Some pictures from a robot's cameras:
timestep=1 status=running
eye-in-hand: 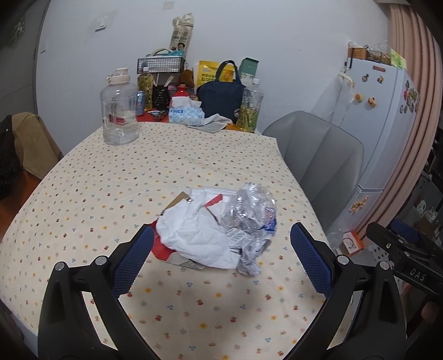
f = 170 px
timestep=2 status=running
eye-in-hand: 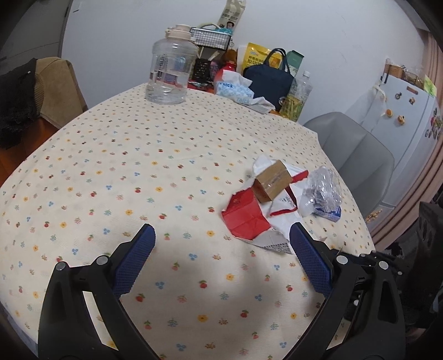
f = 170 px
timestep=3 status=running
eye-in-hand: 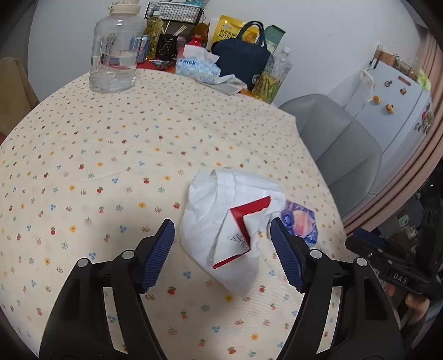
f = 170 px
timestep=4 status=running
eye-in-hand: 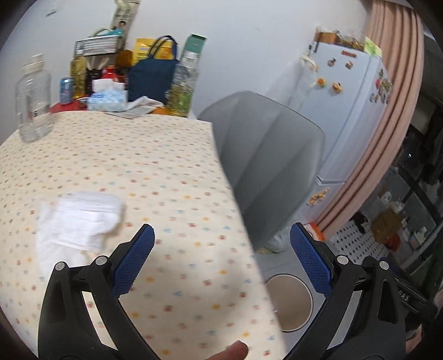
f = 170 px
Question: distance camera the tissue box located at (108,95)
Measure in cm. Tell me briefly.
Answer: Maybe 41.4 cm.

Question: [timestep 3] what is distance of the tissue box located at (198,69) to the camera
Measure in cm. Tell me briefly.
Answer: It's 43.6 cm away.

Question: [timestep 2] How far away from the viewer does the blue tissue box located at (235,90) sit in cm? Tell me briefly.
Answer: Depth: 55.8 cm.

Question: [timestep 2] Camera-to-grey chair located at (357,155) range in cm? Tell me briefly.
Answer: It's roughly 54.9 cm from the lens.

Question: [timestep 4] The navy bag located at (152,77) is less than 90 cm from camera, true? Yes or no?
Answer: Yes

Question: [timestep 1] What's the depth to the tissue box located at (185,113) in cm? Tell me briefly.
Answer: I'd estimate 61.0 cm.

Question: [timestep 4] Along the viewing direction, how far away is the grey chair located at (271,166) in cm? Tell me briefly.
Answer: 54.1 cm.

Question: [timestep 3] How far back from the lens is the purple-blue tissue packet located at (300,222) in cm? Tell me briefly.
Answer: Looks like 20.0 cm.

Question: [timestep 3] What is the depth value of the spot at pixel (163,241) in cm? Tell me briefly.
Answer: Maybe 9.3 cm.

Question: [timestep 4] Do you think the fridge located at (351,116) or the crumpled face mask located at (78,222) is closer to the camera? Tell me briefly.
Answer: The crumpled face mask, it seems.

